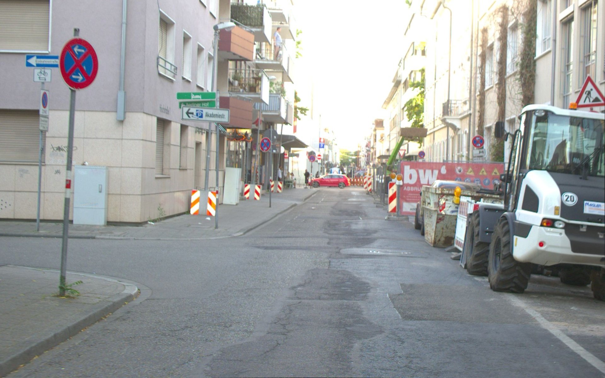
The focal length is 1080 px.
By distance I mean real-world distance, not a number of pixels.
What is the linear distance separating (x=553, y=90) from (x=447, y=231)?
639 inches

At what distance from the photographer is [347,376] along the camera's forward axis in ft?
28.8

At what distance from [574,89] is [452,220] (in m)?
13.6

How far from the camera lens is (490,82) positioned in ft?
174

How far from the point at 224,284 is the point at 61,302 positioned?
3591 millimetres

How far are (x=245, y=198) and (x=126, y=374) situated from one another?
34.9 m

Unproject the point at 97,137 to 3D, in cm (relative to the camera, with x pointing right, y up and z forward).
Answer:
(-498, 117, 2648)

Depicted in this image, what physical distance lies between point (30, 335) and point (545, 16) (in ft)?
103

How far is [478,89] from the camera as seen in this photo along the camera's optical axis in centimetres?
6065

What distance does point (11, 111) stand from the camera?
1044 inches

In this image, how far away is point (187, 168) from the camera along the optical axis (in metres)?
33.8

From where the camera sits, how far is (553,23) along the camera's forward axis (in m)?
38.2

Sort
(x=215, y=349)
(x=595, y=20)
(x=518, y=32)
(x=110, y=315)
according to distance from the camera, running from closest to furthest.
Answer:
(x=215, y=349)
(x=110, y=315)
(x=595, y=20)
(x=518, y=32)

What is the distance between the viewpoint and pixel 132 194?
26.4 metres

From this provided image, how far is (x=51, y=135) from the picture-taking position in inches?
961

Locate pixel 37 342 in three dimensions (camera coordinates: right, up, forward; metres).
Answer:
(-2.40, -1.43, 9.85)

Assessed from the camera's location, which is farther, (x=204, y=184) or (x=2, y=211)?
(x=204, y=184)

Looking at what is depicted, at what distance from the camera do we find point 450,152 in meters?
75.6

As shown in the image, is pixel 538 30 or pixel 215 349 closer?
pixel 215 349

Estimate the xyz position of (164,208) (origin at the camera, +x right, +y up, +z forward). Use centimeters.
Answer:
(-356, -60, 2828)

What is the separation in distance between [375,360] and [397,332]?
185 cm

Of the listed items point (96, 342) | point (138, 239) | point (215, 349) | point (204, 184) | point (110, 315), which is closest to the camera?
point (215, 349)

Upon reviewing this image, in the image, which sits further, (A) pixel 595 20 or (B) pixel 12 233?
(A) pixel 595 20
